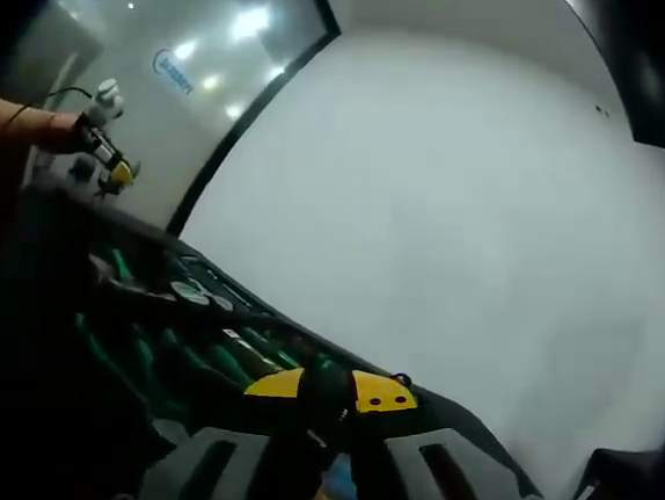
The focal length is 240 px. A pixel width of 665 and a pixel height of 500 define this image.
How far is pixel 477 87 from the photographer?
728 millimetres

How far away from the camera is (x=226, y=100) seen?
2.868ft

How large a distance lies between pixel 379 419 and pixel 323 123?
3.198 ft

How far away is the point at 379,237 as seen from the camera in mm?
672

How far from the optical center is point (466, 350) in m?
0.516

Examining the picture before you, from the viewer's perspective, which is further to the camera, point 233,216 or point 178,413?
point 233,216

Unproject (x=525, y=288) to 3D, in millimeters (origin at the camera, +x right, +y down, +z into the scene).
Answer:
(522, 98, 505)

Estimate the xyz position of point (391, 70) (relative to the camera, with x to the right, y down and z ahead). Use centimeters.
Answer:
(26.8, -82.9, 88.0)

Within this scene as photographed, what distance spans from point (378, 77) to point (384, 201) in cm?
66.0

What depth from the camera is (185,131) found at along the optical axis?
787 millimetres

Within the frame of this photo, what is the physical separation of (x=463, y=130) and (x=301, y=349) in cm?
83.3

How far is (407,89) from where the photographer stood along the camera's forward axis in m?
0.815

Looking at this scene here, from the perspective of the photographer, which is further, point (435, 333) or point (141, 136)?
point (141, 136)

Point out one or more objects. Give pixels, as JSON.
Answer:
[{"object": "toolbox", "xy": [461, 428]}, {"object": "glass panel", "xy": [195, 51]}]

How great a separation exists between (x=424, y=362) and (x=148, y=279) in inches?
23.67

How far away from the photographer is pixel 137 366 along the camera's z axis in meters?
0.094

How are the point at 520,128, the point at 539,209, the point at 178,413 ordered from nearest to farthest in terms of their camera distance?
1. the point at 178,413
2. the point at 539,209
3. the point at 520,128

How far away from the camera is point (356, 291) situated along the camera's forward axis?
2.122ft
